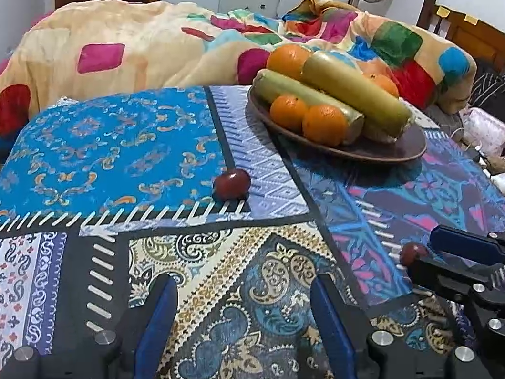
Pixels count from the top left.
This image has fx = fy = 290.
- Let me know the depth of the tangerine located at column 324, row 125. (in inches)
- 8.5 inches
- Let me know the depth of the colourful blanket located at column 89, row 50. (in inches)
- 18.1 inches
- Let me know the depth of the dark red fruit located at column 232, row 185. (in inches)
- 7.5 inches
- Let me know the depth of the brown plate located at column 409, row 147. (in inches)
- 10.1 inches
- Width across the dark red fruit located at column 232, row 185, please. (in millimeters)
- 25 millimeters
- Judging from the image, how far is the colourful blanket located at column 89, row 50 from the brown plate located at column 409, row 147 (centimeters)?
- 57.2 centimeters
